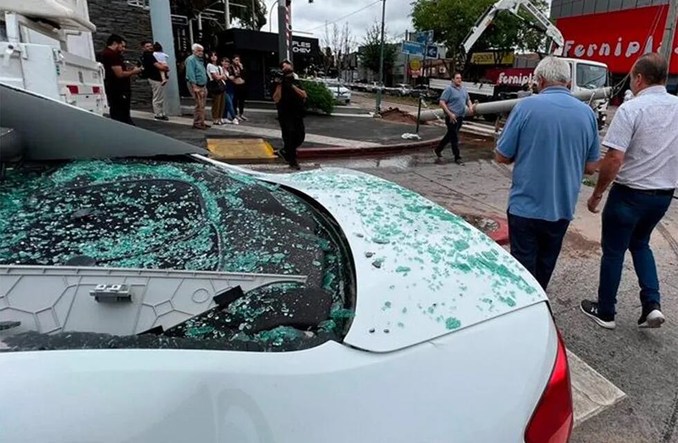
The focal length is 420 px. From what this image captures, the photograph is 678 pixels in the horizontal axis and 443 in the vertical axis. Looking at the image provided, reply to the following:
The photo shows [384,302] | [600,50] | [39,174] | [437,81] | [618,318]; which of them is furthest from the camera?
[600,50]

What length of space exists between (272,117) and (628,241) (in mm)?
11460

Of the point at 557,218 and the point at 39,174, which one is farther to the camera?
the point at 557,218

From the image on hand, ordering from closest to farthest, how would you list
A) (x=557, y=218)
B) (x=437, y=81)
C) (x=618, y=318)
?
(x=557, y=218) < (x=618, y=318) < (x=437, y=81)

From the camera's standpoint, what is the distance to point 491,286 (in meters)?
1.30

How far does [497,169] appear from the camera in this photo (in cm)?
848

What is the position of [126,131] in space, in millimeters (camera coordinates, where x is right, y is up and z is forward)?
(-989, 418, 1941)

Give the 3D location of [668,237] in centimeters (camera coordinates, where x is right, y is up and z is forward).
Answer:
(397, -19, 502)

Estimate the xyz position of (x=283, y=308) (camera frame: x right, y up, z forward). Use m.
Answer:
(-0.16, -0.25, 1.21)

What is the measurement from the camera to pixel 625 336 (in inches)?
118

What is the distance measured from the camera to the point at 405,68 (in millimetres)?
46531

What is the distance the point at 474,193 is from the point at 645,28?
2773 cm

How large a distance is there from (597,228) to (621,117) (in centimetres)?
292

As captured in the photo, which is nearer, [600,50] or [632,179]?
[632,179]

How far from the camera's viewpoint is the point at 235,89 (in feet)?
38.3

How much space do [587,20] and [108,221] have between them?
3732cm

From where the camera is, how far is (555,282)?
3.75 m

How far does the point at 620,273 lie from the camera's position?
2973 mm

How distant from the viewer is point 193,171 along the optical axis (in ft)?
6.60

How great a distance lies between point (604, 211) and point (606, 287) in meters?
0.55

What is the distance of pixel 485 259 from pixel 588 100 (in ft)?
49.1

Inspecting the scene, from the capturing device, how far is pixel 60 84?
462 centimetres

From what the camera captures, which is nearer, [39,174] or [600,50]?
[39,174]
